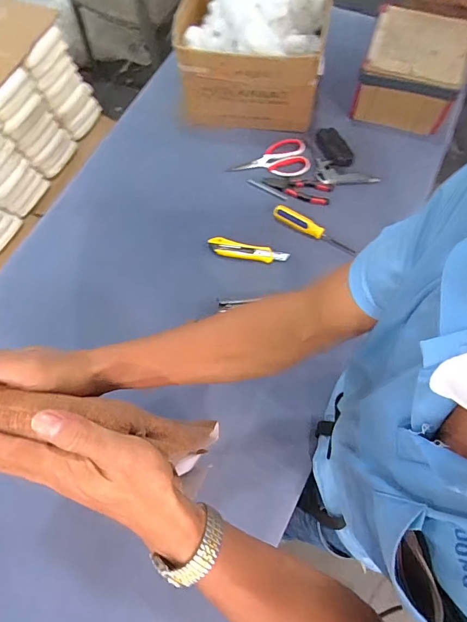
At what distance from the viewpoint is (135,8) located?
157.7 centimetres

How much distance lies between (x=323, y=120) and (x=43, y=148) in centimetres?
127.5

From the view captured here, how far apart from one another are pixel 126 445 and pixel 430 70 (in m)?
0.911

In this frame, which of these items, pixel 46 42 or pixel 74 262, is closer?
pixel 74 262

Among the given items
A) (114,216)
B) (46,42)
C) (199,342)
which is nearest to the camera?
(199,342)

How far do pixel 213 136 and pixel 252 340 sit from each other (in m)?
0.696

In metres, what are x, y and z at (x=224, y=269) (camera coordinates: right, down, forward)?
(-0.019, -0.088, 0.798)

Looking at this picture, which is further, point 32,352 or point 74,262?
point 74,262

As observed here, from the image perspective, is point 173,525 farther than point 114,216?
No

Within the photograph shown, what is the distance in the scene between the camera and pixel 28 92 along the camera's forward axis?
141.0cm

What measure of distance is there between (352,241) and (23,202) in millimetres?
1428

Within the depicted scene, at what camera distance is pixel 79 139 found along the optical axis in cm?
171.8

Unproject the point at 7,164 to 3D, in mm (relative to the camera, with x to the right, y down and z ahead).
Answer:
(-891, -578, 1463)

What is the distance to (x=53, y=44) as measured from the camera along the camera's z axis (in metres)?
1.396

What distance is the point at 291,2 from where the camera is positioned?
0.685m

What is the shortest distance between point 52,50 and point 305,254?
1357mm

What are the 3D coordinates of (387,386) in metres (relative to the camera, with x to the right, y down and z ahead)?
(0.139, 0.068, 0.334)

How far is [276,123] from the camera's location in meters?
0.861

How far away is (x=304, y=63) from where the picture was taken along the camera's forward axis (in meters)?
0.696

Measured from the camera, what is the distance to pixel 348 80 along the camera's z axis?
1099mm

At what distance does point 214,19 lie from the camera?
75.8 cm

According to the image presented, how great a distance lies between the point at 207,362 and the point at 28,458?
6.54 inches

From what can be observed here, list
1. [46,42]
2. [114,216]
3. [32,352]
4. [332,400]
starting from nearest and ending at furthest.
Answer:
[32,352], [332,400], [114,216], [46,42]
